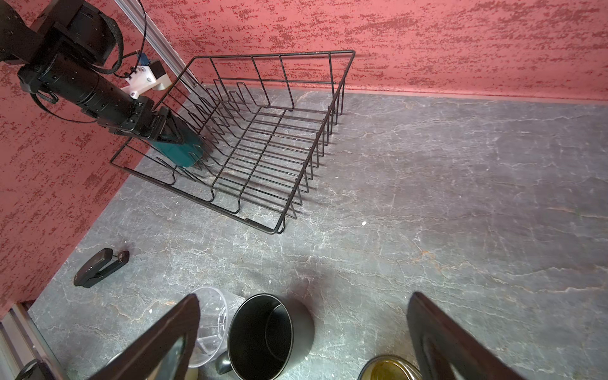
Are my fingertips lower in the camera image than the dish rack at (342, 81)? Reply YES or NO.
YES.
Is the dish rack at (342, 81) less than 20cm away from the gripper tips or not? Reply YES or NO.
NO.
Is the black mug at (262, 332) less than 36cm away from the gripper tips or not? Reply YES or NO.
YES.
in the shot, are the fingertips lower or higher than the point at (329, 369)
Higher.
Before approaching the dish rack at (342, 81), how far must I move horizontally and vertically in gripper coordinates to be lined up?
Right by 7.1cm / up by 7.4cm.
